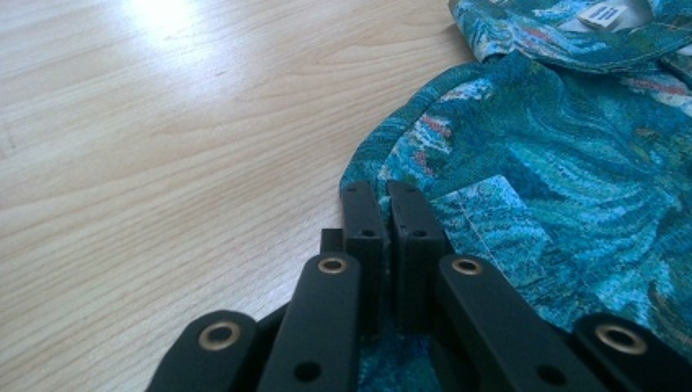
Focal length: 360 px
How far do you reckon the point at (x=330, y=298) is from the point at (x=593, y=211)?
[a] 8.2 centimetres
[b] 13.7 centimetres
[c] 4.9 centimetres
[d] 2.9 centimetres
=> [a]
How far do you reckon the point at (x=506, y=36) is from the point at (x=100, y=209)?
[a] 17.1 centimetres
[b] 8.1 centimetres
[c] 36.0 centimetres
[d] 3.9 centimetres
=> [a]
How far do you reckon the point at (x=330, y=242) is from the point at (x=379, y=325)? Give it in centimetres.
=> 2.3 centimetres.
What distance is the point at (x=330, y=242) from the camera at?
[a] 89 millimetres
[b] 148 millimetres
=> [a]
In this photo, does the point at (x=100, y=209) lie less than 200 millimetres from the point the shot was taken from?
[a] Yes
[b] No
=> [a]
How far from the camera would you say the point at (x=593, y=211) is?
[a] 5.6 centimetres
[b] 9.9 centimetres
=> [b]
